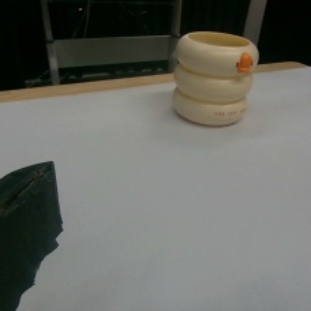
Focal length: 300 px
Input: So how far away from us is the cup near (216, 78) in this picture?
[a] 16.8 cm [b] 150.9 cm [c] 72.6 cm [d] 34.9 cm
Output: d
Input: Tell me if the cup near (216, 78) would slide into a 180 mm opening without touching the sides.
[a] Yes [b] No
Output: a
